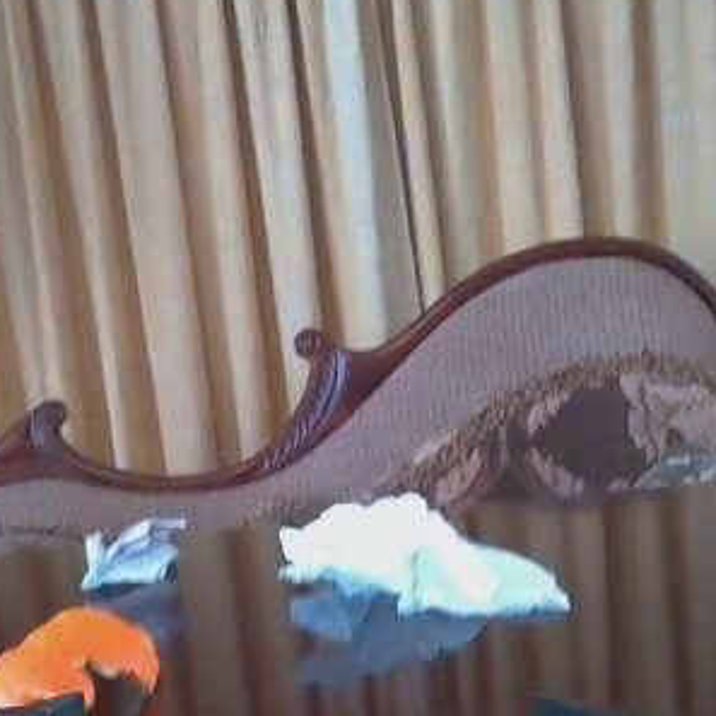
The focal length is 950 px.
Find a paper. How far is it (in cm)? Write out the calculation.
Pixel: (389, 546)
Opposite edges: (285, 555), (519, 555)
Size in pixels = 519 - 285 = 234 px
Physical size ≈ 13.3 cm
Depth = focal length × physical size / size in pixels = 950 × 13.3 / 234 = 54.0 cm
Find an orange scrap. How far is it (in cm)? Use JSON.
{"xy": [78, 644], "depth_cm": 38.6}
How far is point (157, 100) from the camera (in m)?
2.343
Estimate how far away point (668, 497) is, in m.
0.623
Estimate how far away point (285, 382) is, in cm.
242.0
